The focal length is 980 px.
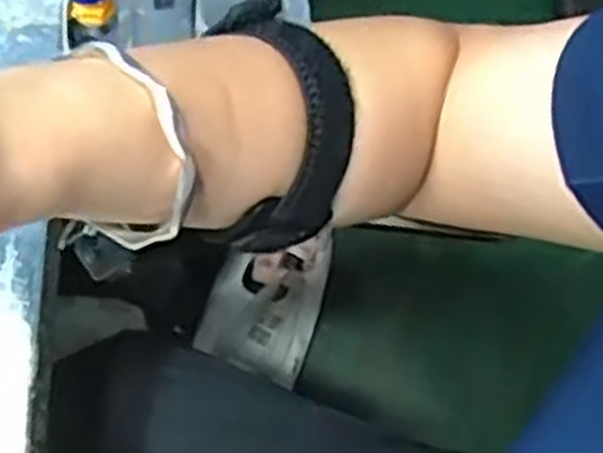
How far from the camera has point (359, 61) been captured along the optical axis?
12.68 inches

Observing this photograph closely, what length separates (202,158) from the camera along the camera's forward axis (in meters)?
0.276

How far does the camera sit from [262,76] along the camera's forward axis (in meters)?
0.300

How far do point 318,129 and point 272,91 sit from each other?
0.019 meters

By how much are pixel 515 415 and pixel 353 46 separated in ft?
3.848

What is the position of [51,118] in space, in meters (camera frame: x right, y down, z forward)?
(-0.062, -0.027, 0.241)

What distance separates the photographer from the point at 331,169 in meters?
0.319

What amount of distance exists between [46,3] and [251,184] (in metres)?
0.320

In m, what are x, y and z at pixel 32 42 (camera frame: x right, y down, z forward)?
(-0.154, -0.106, 0.557)

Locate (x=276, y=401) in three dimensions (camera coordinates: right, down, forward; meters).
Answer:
(-0.014, 0.100, 0.567)

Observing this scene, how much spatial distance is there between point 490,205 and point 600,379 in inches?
4.75

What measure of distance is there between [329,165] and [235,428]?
0.863 feet

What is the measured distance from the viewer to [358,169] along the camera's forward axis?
32.8 cm

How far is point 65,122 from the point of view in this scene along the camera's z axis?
0.795 ft

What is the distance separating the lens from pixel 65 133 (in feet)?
0.789

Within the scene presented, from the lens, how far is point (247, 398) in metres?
0.564

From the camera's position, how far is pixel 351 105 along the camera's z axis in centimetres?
31.7
